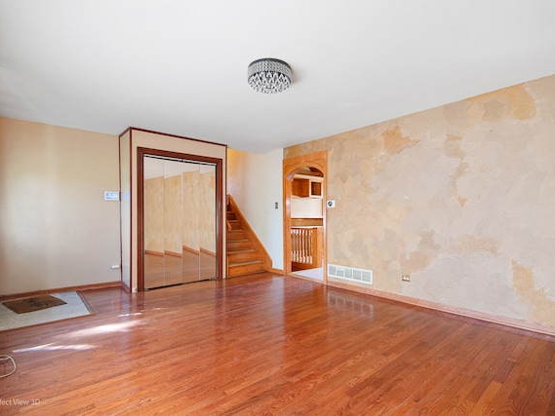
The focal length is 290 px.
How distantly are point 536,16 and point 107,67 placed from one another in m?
3.58

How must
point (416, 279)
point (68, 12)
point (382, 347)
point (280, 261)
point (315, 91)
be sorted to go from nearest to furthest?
1. point (68, 12)
2. point (382, 347)
3. point (315, 91)
4. point (416, 279)
5. point (280, 261)

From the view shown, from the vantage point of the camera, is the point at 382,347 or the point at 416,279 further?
the point at 416,279

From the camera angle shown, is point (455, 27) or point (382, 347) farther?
point (382, 347)

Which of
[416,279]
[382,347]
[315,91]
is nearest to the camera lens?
[382,347]

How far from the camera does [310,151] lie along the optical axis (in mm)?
5419

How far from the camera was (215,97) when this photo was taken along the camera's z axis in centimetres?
348

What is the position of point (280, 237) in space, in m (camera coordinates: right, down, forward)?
(0.07, 0.62, 6.06)

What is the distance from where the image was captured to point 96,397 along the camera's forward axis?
77.4 inches

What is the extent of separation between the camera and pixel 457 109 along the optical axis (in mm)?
3510

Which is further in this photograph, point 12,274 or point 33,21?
point 12,274

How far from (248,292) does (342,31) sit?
12.3 feet

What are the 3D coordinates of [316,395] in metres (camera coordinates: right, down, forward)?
(0.27, 1.28, 1.94)

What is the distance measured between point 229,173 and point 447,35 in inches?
243

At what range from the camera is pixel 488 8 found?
1938 mm

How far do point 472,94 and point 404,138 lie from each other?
36.9 inches

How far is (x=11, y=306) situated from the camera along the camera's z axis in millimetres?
3936

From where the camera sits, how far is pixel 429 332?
116 inches

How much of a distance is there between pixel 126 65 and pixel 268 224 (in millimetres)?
4190

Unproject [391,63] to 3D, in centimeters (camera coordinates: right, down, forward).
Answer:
(107, -136, 265)

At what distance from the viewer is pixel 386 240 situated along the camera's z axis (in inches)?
166

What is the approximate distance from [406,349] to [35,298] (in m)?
5.03

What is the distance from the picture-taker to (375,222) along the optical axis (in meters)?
4.37
